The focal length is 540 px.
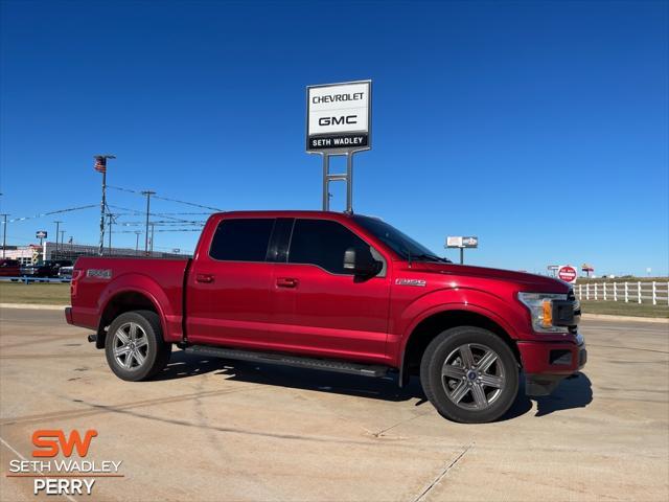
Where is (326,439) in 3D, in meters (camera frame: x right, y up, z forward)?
(-0.07, -1.59, 4.54)

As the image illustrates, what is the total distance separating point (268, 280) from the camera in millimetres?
5906

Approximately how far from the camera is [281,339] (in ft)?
18.9

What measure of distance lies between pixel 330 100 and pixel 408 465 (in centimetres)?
1284

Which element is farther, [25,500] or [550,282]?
[550,282]

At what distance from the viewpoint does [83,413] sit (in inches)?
206

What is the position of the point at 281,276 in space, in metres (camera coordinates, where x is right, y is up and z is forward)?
(-0.57, -0.28, 5.84)

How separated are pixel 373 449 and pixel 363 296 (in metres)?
1.54

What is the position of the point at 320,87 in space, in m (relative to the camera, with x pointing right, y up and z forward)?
(-0.41, 4.70, 15.47)

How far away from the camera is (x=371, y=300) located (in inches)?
210

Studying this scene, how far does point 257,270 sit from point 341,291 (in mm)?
1093

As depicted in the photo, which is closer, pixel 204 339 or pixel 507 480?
pixel 507 480

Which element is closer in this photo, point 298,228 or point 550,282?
point 550,282

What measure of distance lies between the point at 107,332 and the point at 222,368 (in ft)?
5.40

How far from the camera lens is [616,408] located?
5828 millimetres

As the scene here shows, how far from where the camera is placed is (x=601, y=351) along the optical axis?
10133 millimetres

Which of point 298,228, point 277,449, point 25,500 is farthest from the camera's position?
point 298,228

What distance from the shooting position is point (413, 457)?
414 cm

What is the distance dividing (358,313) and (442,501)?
7.45 feet

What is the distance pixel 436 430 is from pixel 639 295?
29.0 m

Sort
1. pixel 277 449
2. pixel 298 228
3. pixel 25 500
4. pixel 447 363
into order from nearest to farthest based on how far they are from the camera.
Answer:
1. pixel 25 500
2. pixel 277 449
3. pixel 447 363
4. pixel 298 228

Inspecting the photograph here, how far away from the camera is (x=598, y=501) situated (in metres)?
3.42

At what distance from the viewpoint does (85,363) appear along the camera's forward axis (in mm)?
7883
